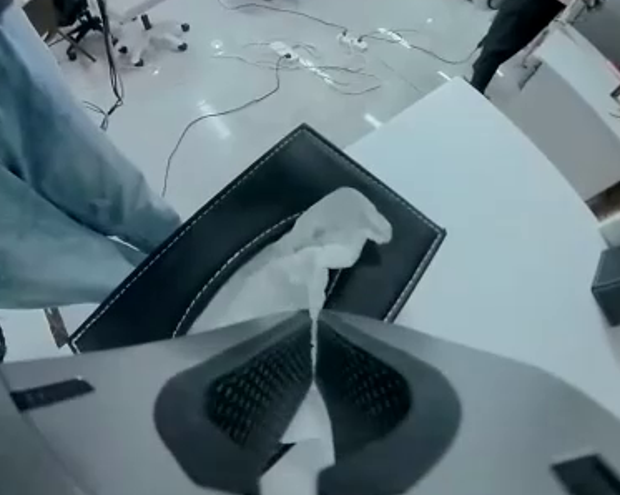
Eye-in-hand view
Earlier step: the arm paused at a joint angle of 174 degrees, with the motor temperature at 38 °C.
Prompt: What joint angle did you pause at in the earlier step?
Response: 174 degrees

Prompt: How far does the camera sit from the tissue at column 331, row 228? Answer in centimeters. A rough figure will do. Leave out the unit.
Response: 15

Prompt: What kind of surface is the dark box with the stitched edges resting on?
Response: A white tabletop

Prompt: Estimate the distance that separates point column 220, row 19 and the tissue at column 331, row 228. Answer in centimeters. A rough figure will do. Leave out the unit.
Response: 200

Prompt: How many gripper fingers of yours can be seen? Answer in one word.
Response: Two

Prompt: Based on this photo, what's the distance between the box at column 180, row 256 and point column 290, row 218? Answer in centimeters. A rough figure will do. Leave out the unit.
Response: 7

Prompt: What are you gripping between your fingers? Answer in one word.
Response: Tissue

